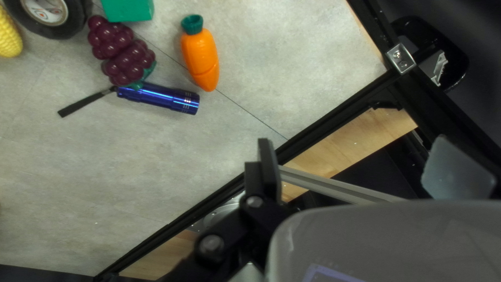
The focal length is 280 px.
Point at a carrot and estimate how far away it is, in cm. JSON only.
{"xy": [200, 57], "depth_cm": 27.1}
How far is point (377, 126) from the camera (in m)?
0.434
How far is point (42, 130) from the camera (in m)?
0.346
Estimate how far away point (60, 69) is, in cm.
29.2
